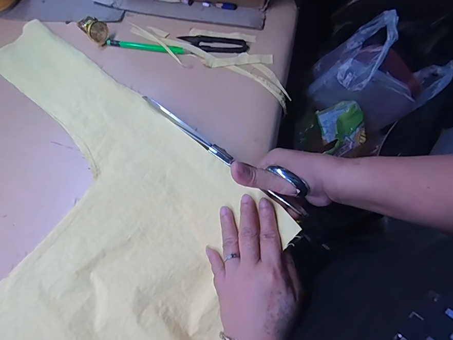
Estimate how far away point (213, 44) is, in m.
0.398
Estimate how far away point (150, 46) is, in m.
0.400
